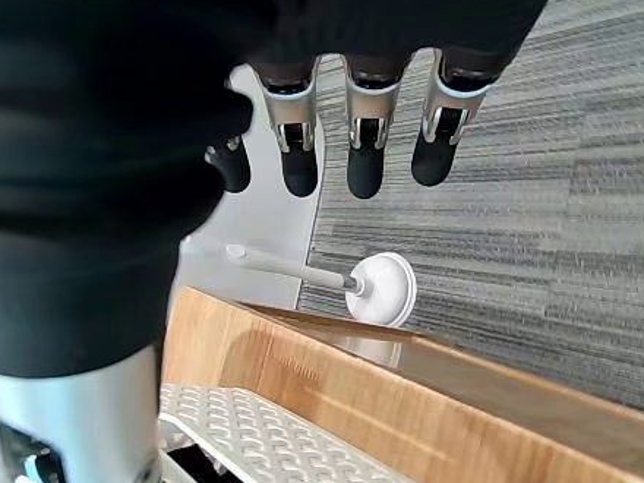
The estimated depth of the point at column 63, row 158 from the camera is four centimetres.
The point at column 297, row 169 has a depth from the camera of eighteen centimetres.
Of the point at column 366, row 30 and the point at column 75, row 354, the one with the larger depth is the point at column 366, row 30.
